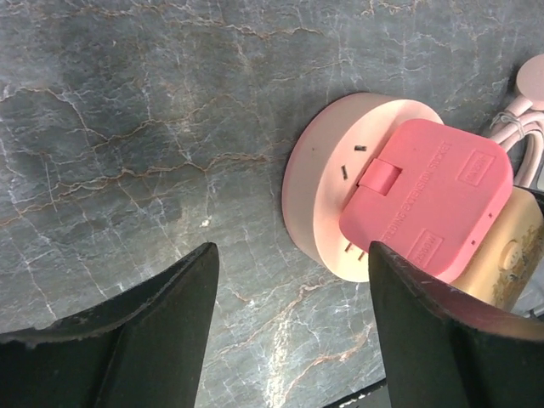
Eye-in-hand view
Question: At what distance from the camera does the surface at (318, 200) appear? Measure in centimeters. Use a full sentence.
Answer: In camera coordinates, the surface at (318, 200) has a depth of 16.6 centimeters.

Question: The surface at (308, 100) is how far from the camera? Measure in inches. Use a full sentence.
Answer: Relative to the camera, the surface at (308, 100) sits at a depth of 7.1 inches.

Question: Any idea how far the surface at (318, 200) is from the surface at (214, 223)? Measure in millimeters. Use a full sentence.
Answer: The vector from the surface at (318, 200) to the surface at (214, 223) has a length of 51 millimeters.

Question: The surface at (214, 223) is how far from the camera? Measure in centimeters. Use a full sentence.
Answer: The surface at (214, 223) sits 17.7 centimeters from the camera.

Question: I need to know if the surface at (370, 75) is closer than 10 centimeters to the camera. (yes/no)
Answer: No

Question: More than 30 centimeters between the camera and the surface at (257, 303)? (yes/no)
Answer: No

